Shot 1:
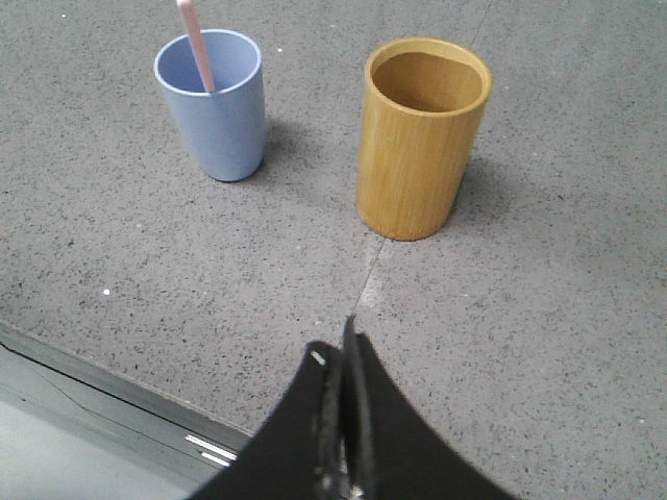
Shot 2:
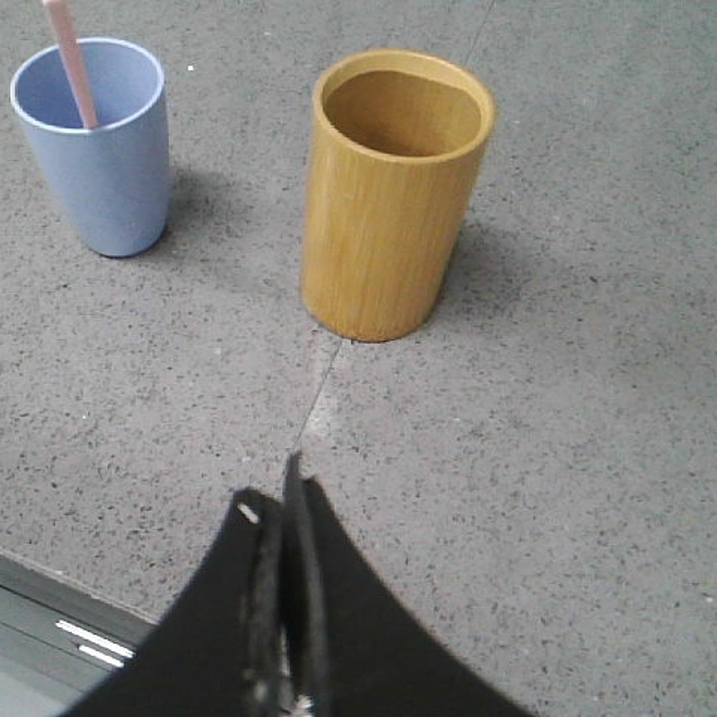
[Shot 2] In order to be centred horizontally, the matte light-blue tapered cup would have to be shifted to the right.
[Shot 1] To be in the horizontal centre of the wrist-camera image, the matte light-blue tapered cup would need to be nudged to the right.
